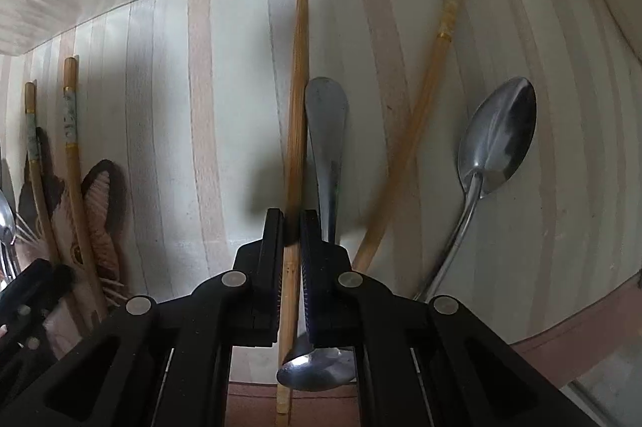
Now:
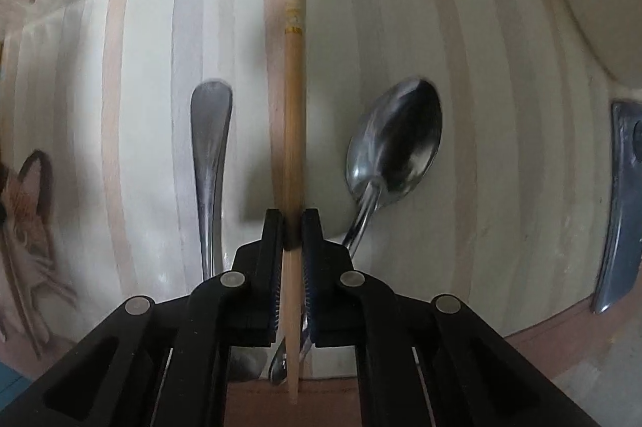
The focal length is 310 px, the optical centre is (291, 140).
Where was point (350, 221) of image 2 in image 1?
[460, 210]
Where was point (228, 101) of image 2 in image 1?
[343, 98]
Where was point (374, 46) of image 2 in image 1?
[468, 45]
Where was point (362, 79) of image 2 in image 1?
[461, 75]
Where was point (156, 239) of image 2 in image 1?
hidden
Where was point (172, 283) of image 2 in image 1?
hidden
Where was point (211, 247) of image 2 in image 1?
hidden
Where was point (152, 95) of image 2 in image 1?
[253, 94]
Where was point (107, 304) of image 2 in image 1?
hidden
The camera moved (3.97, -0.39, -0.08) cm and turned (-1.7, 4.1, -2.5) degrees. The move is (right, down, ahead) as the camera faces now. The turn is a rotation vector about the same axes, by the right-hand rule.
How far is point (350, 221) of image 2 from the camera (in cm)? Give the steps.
Match in image 1: (460, 210)
Lens distortion: too large to triangulate
Depth by eye ≈ 12.9 cm
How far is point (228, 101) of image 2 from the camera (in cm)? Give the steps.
Match in image 1: (343, 98)
Lens distortion: small
With the camera's turn undone = (343, 98) rotated by (1.7, -4.1, 2.5) degrees = (323, 91)
Shift in x = 323 - 228 = 95 px
Pixels from centre = 323 - 291 = 32 px
Depth = (focal length × move right - pixels from centre × move ahead) / shift = (310 × 3.97 - 32 × (-0.08)) / 95 = (1230.7 - (-2.56)) / 95 = 1233.26 / 95 = 13.0 cm
